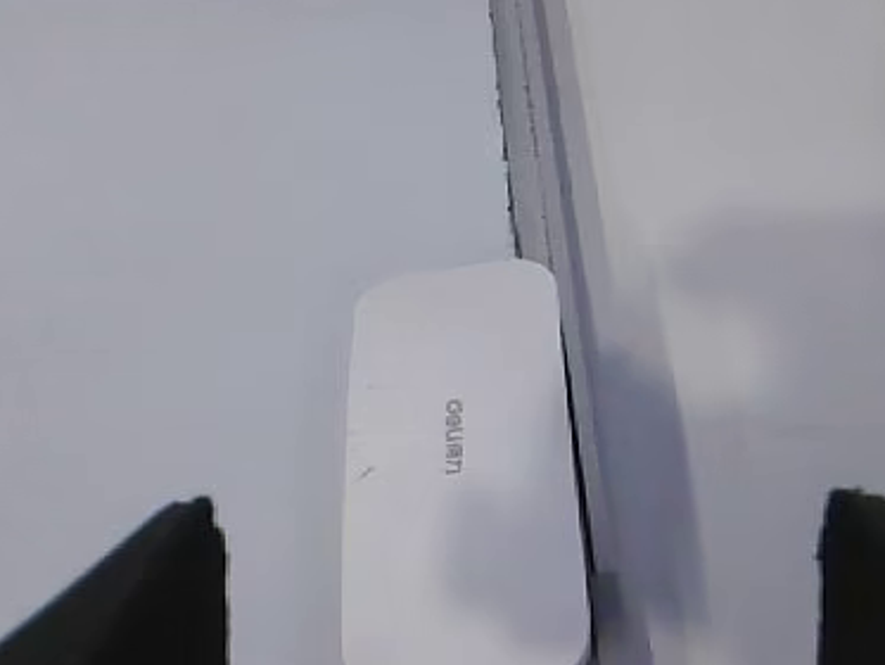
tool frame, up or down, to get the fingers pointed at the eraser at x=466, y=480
down
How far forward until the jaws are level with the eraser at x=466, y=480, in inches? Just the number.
6.2
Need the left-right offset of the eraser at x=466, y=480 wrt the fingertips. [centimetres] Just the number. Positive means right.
-1.0
